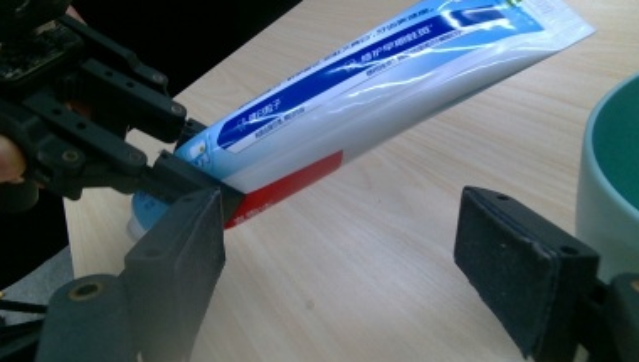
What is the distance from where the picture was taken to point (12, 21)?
13.4 centimetres

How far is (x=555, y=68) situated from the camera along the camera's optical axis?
28.3 cm

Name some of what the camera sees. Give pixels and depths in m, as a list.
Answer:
- tube [389,79]: 0.139 m
- mug [624,155]: 0.139 m

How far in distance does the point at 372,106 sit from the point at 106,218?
0.353 m

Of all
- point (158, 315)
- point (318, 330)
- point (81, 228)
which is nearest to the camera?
point (158, 315)

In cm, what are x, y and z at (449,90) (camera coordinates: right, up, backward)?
(4.8, 3.3, -13.7)

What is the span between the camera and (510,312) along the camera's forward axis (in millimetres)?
80

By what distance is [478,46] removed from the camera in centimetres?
13.4

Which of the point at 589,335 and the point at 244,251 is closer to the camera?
the point at 589,335

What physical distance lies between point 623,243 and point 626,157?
0.171ft

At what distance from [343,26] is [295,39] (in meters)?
0.071

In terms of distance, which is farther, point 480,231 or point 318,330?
point 318,330

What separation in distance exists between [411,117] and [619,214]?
70mm

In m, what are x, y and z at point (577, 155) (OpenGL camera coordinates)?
(0.157, 0.015, -0.227)

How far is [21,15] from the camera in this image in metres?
0.136

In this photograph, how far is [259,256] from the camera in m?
0.267

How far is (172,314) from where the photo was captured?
6.6 cm

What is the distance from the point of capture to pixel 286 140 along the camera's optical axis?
147mm
